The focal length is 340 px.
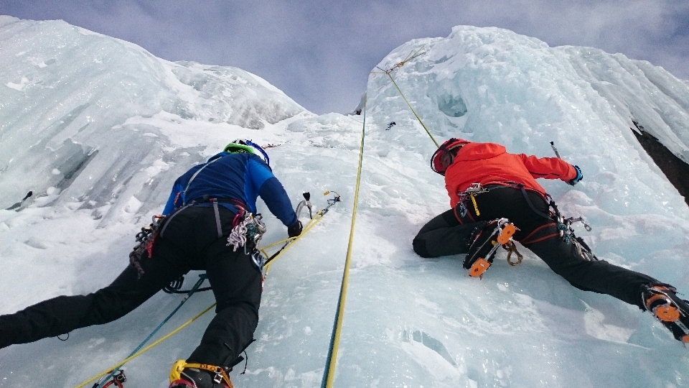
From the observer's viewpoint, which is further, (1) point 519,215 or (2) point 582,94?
(2) point 582,94

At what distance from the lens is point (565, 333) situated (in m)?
1.76

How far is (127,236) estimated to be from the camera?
3074 millimetres

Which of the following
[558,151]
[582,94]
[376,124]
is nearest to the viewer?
[558,151]

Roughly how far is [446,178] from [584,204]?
131 cm

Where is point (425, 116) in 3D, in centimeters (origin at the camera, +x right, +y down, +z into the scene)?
(173, -166, 735)

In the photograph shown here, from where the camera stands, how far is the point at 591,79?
6297 mm

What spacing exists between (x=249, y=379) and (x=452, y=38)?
885 cm

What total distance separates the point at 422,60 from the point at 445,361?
8.95 meters

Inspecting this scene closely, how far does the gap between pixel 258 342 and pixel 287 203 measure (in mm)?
1083

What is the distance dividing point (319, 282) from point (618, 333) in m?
1.62

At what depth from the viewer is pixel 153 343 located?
182cm

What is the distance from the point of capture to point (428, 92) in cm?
791

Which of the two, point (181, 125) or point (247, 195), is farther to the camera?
point (181, 125)

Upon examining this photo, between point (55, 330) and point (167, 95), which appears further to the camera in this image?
point (167, 95)

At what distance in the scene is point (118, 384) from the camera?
1503 mm

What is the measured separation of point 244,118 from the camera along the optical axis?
7152 mm

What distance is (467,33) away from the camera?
7.79m

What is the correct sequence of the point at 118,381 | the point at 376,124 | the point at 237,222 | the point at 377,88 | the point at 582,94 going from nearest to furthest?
the point at 118,381, the point at 237,222, the point at 582,94, the point at 376,124, the point at 377,88

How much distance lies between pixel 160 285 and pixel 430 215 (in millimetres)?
2464

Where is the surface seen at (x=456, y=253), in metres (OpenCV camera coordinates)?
(0.78, 0.41, 2.38)

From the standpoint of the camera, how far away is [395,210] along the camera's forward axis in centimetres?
343

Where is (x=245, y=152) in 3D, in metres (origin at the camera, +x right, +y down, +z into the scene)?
(-0.81, -0.33, 2.78)
